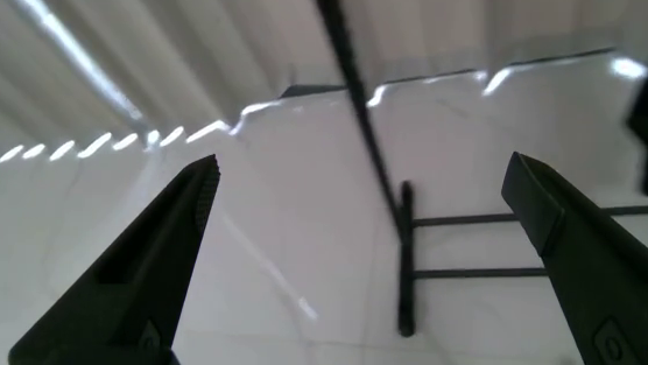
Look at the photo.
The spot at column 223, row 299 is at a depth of 1.02 m.
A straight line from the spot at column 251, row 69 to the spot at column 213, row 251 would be 0.68 m long.
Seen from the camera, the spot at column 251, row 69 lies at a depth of 1.40 m.
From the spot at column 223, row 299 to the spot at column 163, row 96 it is 0.84 m.
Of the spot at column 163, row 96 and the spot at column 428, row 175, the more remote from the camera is the spot at column 163, row 96.
